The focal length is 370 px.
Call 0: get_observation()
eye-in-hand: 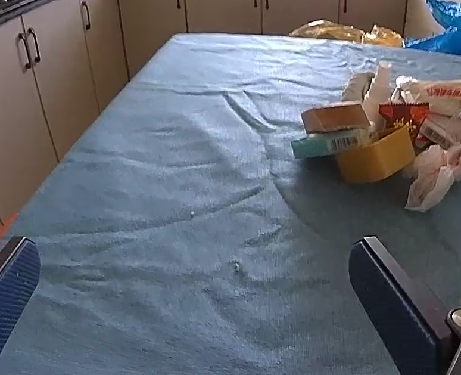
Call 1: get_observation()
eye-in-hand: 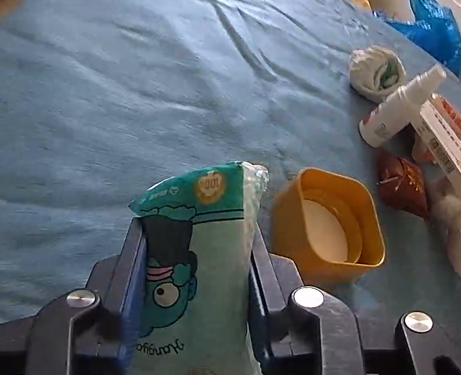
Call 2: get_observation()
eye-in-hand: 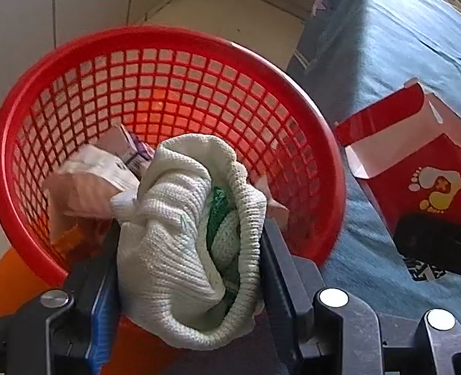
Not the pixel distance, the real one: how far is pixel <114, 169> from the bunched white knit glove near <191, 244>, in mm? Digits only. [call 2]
107
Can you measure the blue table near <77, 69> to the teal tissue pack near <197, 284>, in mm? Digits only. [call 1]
176
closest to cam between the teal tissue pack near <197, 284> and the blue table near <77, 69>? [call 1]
teal tissue pack
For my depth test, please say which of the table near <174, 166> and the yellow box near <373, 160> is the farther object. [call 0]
table
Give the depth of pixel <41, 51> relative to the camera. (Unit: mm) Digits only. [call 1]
205
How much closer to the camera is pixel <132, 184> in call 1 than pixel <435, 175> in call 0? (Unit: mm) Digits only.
93
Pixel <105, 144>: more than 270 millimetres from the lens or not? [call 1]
no
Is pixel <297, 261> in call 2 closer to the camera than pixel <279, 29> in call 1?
yes
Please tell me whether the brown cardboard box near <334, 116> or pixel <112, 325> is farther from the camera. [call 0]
brown cardboard box near <334, 116>
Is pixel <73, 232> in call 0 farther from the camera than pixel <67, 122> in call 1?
yes
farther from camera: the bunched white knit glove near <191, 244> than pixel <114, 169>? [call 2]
no
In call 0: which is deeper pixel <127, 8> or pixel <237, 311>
pixel <127, 8>
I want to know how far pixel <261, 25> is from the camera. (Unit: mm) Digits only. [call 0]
1605
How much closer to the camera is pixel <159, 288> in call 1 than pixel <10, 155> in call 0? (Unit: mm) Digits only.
933
